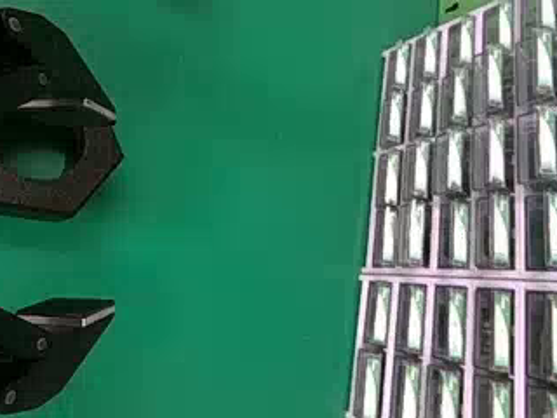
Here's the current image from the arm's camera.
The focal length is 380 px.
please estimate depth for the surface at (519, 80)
14.7 in
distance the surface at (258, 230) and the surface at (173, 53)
7.1 in
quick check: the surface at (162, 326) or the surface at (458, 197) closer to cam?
the surface at (162, 326)
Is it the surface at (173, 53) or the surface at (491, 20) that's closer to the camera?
the surface at (173, 53)
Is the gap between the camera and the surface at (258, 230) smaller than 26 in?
yes
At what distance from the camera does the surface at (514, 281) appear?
13.5 in
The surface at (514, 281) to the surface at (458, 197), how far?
4.0 in
